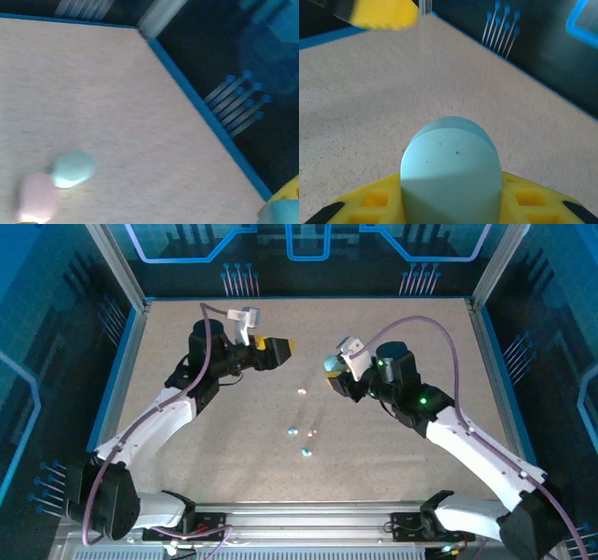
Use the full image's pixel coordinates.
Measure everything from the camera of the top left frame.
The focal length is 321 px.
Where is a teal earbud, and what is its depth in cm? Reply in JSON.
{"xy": [75, 169], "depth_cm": 40.9}
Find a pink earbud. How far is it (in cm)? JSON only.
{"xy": [38, 197], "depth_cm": 35.6}
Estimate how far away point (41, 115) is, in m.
0.459
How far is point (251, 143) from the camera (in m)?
0.776
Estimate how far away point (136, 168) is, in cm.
52.0
